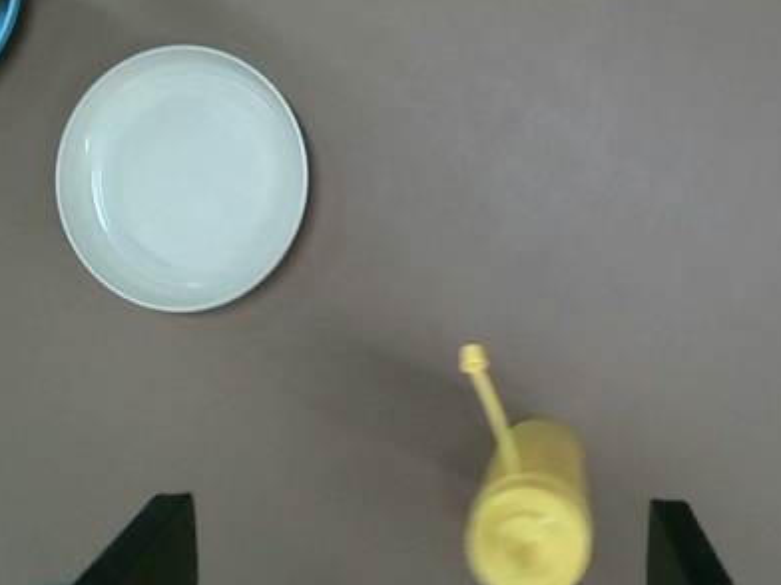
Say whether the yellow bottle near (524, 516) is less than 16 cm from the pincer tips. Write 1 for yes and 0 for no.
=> 0
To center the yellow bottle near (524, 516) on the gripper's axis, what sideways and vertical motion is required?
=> right: 3.7 cm, down: 11.2 cm
